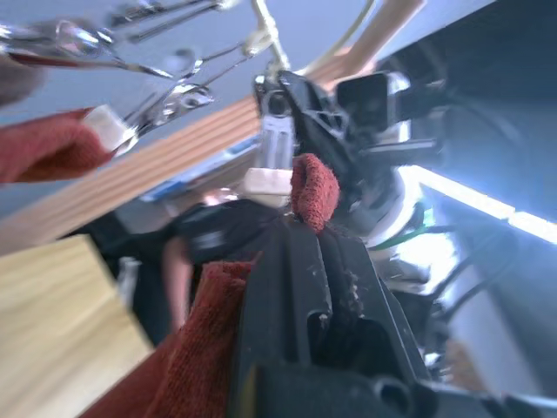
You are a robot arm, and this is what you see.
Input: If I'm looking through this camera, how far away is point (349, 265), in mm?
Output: approximately 74 millimeters
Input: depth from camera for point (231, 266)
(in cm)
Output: approximately 9 centimeters
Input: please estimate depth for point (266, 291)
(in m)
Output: approximately 0.07 meters
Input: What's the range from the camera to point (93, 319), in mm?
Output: approximately 429 millimeters
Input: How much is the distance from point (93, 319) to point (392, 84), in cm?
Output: approximately 43 centimeters
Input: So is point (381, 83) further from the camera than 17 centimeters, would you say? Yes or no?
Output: yes
